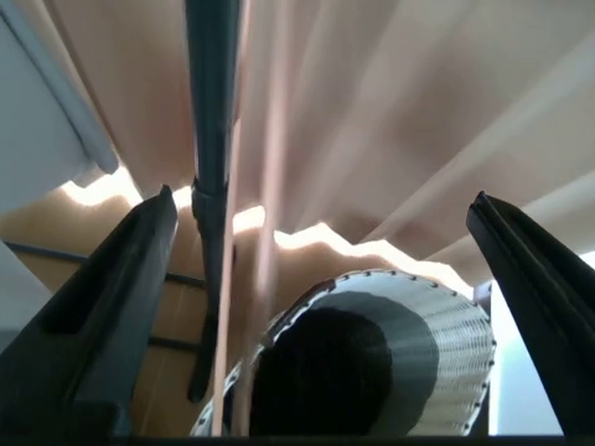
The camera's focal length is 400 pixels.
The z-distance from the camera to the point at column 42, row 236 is 96.1 centimeters.
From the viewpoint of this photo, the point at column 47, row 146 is 51.1 centimeters away.
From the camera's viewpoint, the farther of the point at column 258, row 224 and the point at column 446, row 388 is the point at column 258, row 224.
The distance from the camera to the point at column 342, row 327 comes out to 96.6 centimeters.
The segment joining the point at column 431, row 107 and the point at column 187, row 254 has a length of 67.9 centimeters.
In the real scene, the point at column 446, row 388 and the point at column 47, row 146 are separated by 77.0 centimeters, point to point.
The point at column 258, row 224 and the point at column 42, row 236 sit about 52.5 centimeters from each other.
